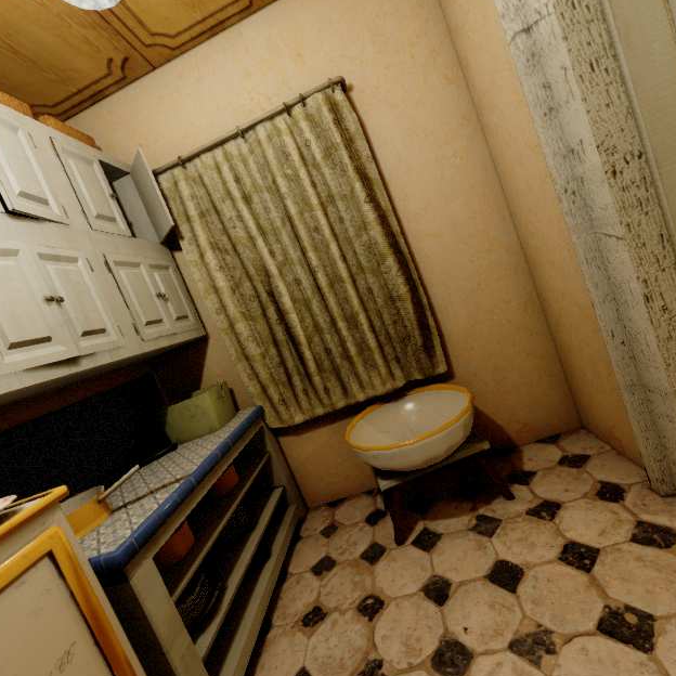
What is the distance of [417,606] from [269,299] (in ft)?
5.53

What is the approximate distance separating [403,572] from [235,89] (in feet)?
8.90

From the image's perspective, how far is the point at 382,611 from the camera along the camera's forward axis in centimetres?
143

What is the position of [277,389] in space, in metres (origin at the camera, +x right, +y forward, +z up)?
(-0.38, 2.20, -0.33)

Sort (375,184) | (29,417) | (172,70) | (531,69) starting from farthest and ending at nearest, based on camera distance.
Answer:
(172,70) > (375,184) > (29,417) > (531,69)

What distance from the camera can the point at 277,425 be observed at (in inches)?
87.1

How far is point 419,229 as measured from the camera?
6.65 feet

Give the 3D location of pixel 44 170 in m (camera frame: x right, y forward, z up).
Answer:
(-1.24, 1.46, 0.71)

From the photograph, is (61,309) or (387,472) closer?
(61,309)

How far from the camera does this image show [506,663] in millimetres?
1091

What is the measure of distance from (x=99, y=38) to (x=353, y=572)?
9.70 feet

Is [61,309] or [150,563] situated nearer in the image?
[150,563]

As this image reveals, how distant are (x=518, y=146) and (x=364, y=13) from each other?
1.16 m

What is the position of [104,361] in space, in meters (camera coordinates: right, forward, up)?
(-0.95, 1.41, -0.09)

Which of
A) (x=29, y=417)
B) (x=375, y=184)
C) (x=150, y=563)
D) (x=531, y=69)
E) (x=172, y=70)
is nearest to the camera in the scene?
(x=150, y=563)

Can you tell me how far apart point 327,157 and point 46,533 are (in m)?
1.93

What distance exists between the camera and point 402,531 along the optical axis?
1.73 meters

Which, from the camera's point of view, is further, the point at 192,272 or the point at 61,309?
the point at 192,272

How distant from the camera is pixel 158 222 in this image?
6.65 feet

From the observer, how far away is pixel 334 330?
2.07 meters

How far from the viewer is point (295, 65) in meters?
1.97

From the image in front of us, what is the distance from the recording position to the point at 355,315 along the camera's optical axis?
2.05 metres

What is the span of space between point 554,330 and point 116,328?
7.40ft
